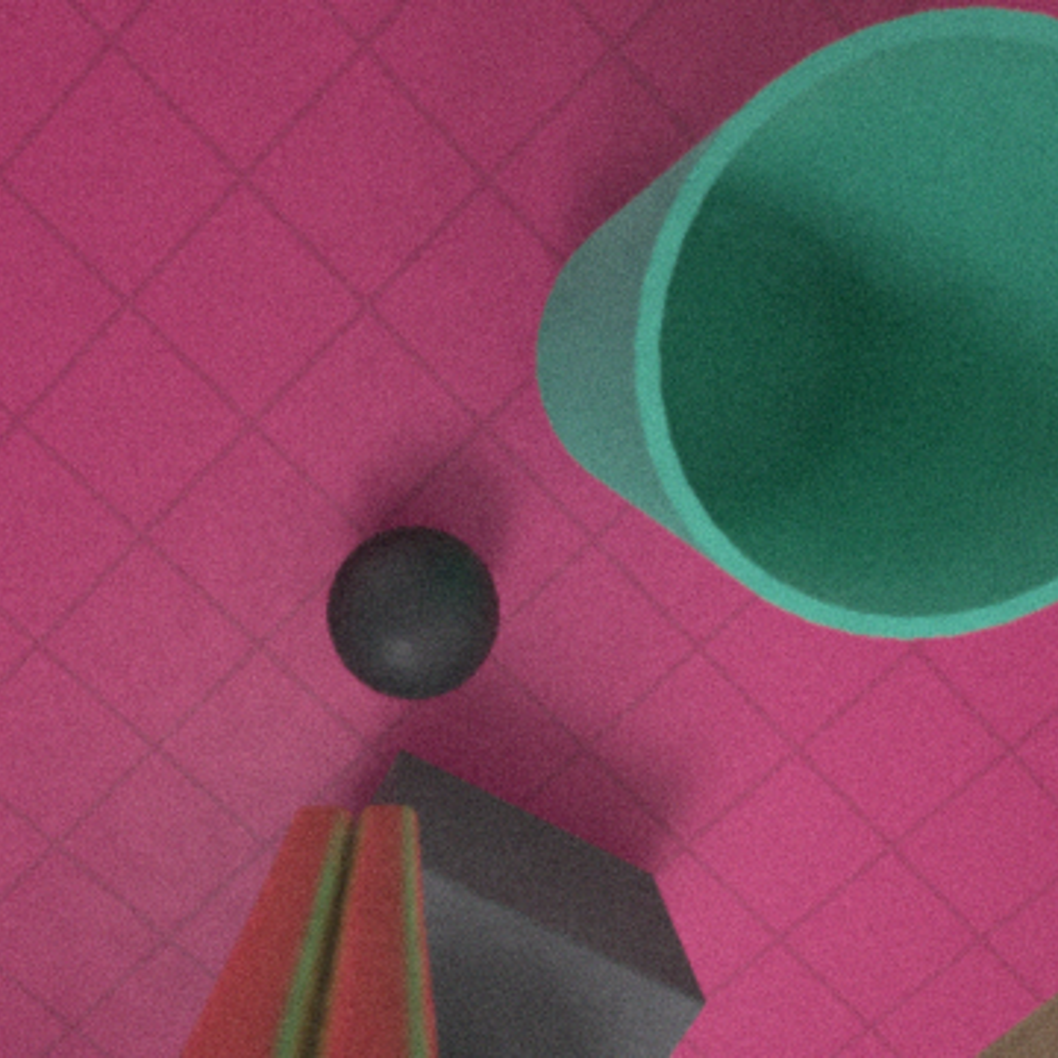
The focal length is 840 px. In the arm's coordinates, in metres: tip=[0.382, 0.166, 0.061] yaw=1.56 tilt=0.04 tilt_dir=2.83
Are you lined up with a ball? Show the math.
Ball: at (412, 612)
Where the gripper would land: (398, 602)
Error right in the picture ≈ 0.003 m
Error up in the picture ≈ -0.002 m
Picture right, in the arm's axes = (cos(yaw), sin(yaw)) = (cos(1.56), sin(1.56)) = (0.011, 1.000)
Picture up, in the arm's axes = (-sin(yaw), cos(yaw)) = (-1.000, 0.011)
Move = error right · picture right + error up · picture up = 0.003 · (0.011, 1.000) + (-0.002) · (-1.000, 0.011) = (0.002, 0.003) m
Goal = tip + move = (0.382, 0.166) + (0.002, 0.003) = (0.384, 0.169) m
Length of the move = √(0.002² + 0.003²) = 0.004 m
Lined up (within 0.02 m)? 0.004 < 0.02, so yes
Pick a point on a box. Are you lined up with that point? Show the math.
Box: at (539, 933)
Where the gripper would land: (398, 602)
Error right in the picture ≈ 0.032 m
Error up in the picture ≈ -0.075 m
Picture right, in the arm's axes = (cos(yaw), sin(yaw)) = (cos(1.56), sin(1.56)) = (0.011, 1.000)
Picture up, in the arm's axes = (-sin(yaw), cos(yaw)) = (-1.000, 0.011)
Move = error right · picture right + error up · picture up = 0.032 · (0.011, 1.000) + (-0.075) · (-1.000, 0.011) = (0.075, 0.031) m
Goal = tip + move = (0.382, 0.166) + (0.075, 0.031) = (0.457, 0.197) m
Length of the move = √(0.075² + 0.031²) = 0.081 m
Lined up (within 0.02 m)? 0.081 ≥ 0.02, so no
